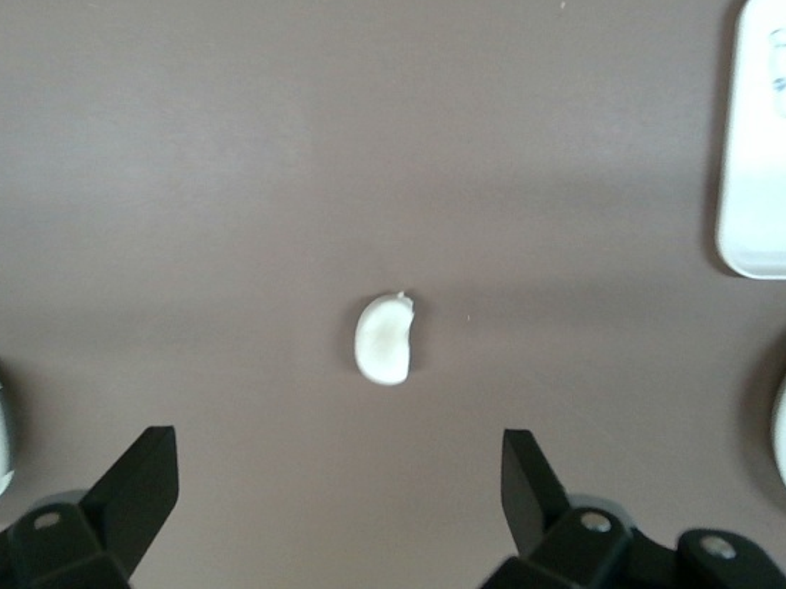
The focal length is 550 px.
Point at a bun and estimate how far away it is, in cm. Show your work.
Position in the image: (384, 340)
Endpoints: (380, 384), (386, 294)
Span in the image = √((386 − 380)² + (384 − 294)²) = 90 px
Real span ≈ 6.8 cm
Distance = focal length × real span / span in the image = 550 × 6.8 / 90 = 41.6 cm
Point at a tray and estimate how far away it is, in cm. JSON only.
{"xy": [776, 134], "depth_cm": 41.2}
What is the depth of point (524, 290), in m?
0.43
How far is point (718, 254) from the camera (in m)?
0.43
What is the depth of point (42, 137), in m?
0.41
